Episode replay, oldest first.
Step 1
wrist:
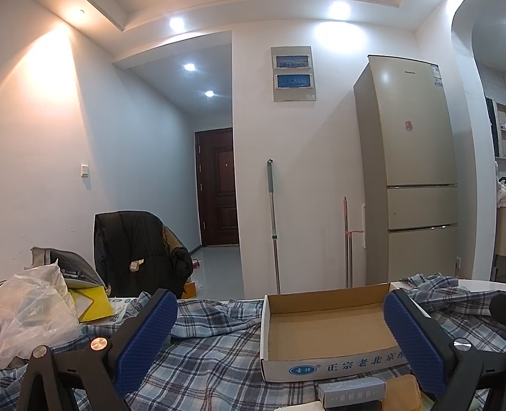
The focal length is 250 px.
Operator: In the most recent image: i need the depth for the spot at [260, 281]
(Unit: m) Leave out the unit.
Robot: 1.83
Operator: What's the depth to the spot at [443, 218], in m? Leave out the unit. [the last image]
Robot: 1.18
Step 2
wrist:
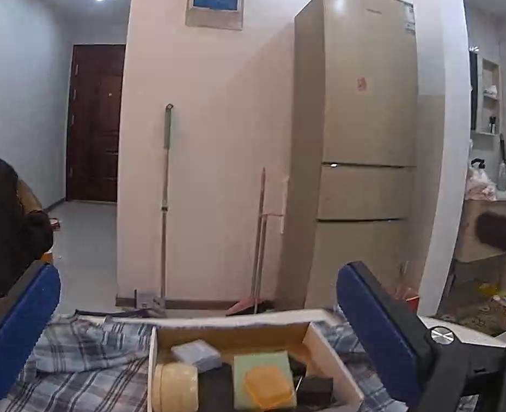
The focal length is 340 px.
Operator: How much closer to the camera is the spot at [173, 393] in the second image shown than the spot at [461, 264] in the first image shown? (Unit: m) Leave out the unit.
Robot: 1.04
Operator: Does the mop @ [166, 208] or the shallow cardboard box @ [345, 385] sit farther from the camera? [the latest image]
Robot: mop
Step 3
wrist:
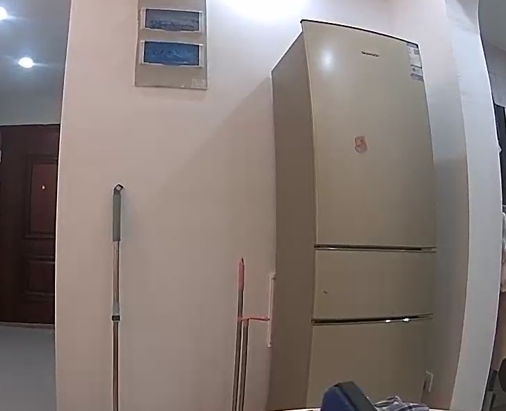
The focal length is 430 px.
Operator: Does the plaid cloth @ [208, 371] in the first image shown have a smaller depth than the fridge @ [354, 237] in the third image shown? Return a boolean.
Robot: True
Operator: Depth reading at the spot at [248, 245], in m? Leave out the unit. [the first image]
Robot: 1.84
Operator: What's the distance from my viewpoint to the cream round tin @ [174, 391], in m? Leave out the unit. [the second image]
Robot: 0.30
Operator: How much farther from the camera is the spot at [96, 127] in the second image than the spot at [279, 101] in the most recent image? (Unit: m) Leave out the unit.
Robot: 2.13
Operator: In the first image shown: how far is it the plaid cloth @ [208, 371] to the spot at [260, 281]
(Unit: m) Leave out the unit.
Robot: 1.61
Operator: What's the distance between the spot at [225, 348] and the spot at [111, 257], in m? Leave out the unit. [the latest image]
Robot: 0.63
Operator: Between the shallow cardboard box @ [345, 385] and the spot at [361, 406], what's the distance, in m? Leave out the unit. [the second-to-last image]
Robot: 0.04
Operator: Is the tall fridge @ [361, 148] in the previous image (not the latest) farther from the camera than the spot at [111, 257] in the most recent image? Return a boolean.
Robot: False
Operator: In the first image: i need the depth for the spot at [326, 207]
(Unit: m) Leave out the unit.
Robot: 1.75
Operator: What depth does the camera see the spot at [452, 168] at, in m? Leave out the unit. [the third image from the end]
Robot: 1.15
